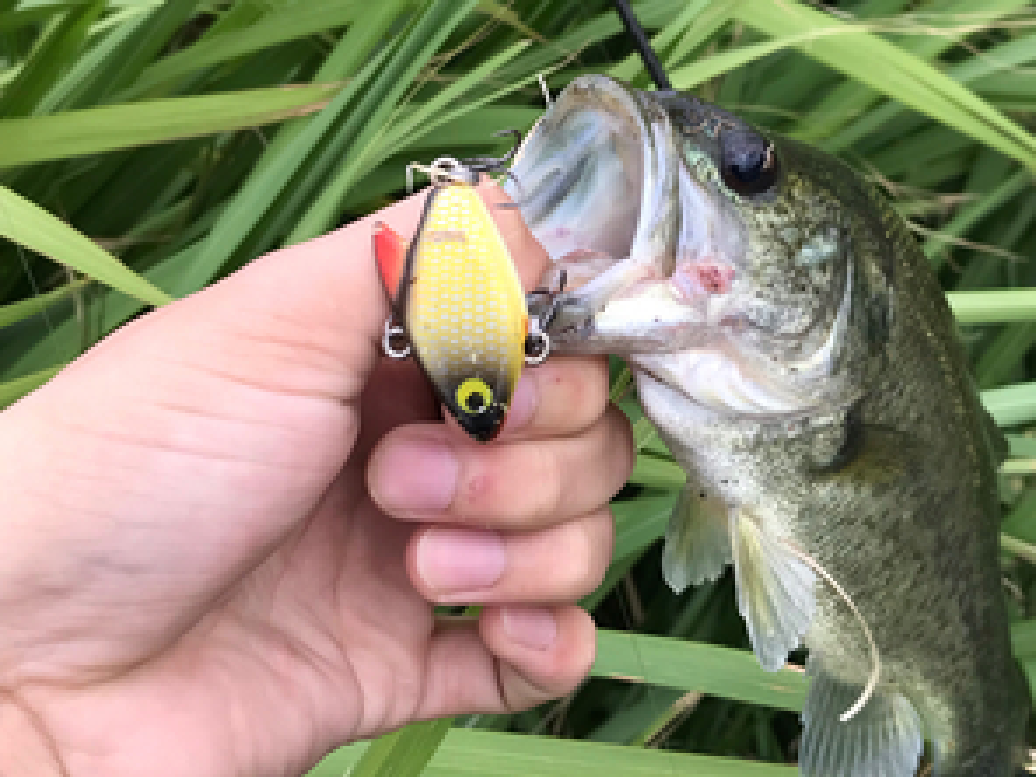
Is the fishing lure's width under 10 millimetres? Return JSON. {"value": false}
Which is largest, the treble hook located at column 467, row 166 or the fishing lure? Return JSON. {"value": "fishing lure"}
Is the largemouth bass nearer the camera than the fishing lure, or is it the reverse? Return JSON. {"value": "fishing lure"}
